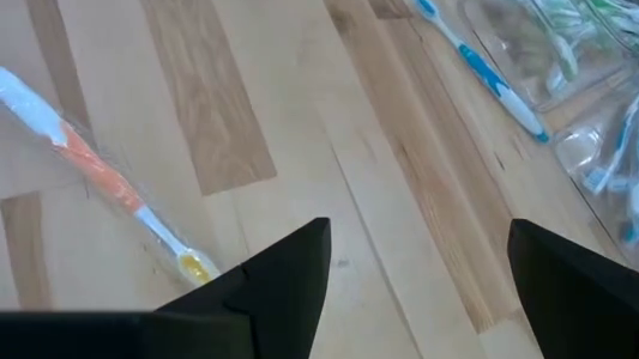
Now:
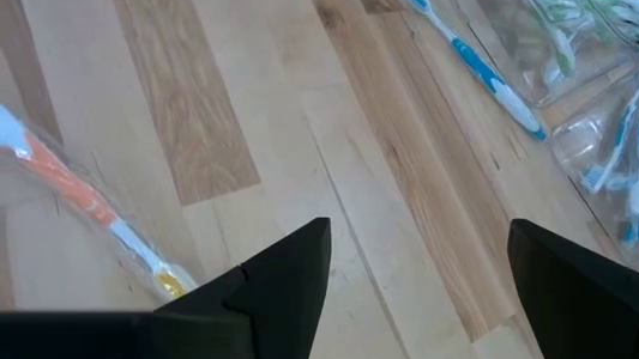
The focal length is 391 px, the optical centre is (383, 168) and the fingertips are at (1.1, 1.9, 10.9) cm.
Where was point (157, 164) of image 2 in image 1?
[180, 155]
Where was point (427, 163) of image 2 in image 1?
[435, 162]
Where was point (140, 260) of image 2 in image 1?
[164, 244]
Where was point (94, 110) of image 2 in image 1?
[121, 102]
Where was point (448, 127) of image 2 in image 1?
[455, 128]
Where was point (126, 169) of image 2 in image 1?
[151, 159]
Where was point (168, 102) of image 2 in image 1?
[190, 96]
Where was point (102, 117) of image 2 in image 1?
[129, 109]
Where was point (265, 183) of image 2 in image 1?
[281, 176]
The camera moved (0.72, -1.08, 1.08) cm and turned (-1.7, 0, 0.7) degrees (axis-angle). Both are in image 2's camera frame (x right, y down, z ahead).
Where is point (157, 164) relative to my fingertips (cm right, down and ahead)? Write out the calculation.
In image 1: (180, 155)
Lens distortion: small
Corrected for the turn = (180, 155) rotated by (1.7, 0, -0.7) degrees = (180, 146)
Shift in x = 180 − 157 = 23 px
Pixels from centre = 180 − 383 = -203 px
Depth = (focal length × move right − pixels from centre × move ahead) ÷ shift = (391 × 0.72 − (-203) × 1.08) ÷ 23 = (281.52 − (-219.24)) ÷ 23 = 500.76 ÷ 23 = 21.8 cm
Right of the camera = (x − centre x) × depth ÷ focal length = (157 − 383) × 21.8 ÷ 391 = -12.6 cm
Down from the camera = (y − centre y) × depth ÷ focal length = (164 − 168) × 21.8 ÷ 391 = -0.2 cm
Offset = (right, down, depth) − fingertips = (-12.6, -0.2, 21.8) − (1.1, 1.9, 10.9) = (-13.7, -2.1, 10.9) cm
Would closing now pinch that exact spot? no
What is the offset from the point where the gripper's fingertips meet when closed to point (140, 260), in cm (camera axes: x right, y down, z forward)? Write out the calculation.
In image 1: (164, 244)
Lens distortion: small
Corrected for the turn = (164, 244) rotated by (1.7, 0, -0.7) degrees = (166, 235)
Shift in x = 166 − 140 = 26 px
Pixels from centre = 166 − 383 = -217 px
Depth = (focal length × move right − pixels from centre × move ahead) ÷ shift = (391 × 0.72 − (-217) × 1.08) ÷ 26 = (281.52 − (-234.36)) ÷ 26 = 515.88 ÷ 26 = 19.8 cm
Right of the camera ≈ -12.5 cm
Down from the camera ≈ 4.7 cm
Offset = (right, down, depth) − fingertips = (-12.5, 4.7, 19.8) − (1.1, 1.9, 10.9) = (-13.6, 2.8, 8.9) cm
Would closing now pinch that exact spot? no
